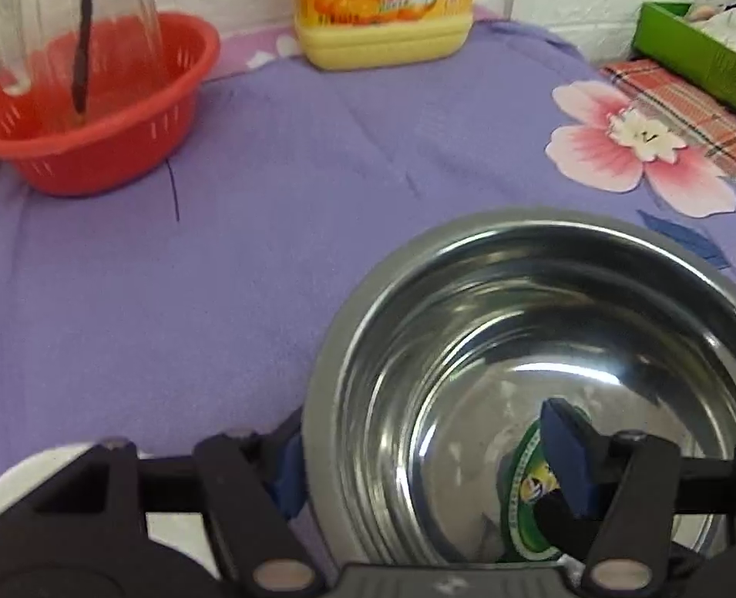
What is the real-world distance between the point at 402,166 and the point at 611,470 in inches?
11.09

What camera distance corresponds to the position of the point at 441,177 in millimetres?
344

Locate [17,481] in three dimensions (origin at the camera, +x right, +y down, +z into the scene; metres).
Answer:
(-0.125, 0.064, 0.166)

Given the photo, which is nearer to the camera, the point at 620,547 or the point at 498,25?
the point at 620,547

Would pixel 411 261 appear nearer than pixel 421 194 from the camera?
Yes

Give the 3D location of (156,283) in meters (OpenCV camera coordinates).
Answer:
(-0.114, -0.007, 0.292)

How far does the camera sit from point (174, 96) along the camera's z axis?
306mm

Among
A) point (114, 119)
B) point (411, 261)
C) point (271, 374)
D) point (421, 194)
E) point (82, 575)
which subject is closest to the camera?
point (82, 575)

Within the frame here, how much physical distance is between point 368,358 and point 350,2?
1.120 ft

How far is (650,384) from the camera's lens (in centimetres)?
16.4

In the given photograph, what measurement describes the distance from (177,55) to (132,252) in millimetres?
157

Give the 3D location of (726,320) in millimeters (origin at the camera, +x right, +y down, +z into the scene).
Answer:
(104, 7, 145)

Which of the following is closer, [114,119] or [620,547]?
[620,547]

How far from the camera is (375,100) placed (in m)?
0.406

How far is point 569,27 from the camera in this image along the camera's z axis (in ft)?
2.023

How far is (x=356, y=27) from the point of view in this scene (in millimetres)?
402

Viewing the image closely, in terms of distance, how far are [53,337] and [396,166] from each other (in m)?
0.226

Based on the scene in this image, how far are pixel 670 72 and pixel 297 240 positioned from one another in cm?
58.4

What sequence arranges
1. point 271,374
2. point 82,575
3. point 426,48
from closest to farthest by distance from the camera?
point 82,575 < point 271,374 < point 426,48

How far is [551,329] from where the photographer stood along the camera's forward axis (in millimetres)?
168

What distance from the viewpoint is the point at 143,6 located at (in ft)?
1.002

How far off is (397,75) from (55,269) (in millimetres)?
291

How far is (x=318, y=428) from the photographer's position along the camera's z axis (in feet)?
0.385
